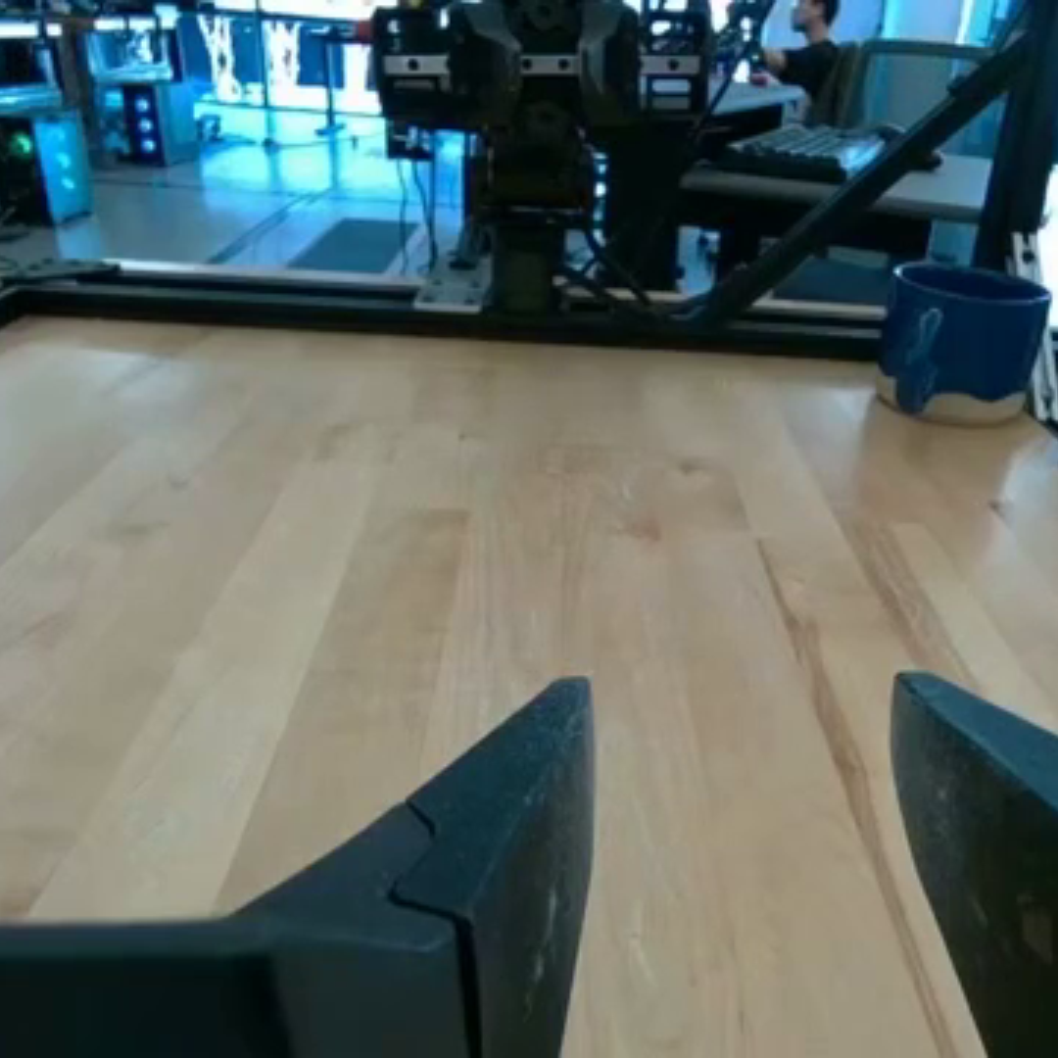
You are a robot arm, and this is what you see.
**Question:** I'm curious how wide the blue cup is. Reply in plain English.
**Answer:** I'd estimate 9.7 cm.

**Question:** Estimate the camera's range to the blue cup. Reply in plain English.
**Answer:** That's 59.8 cm.

